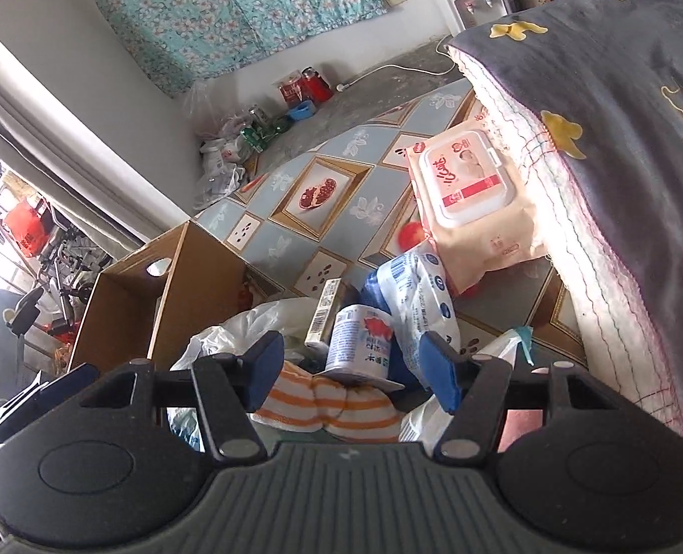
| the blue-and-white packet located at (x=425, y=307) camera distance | 30 cm |
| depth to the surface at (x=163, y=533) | 4 cm |
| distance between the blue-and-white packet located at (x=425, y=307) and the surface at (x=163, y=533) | 28 cm |
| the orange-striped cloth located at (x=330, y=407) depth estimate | 27 cm |
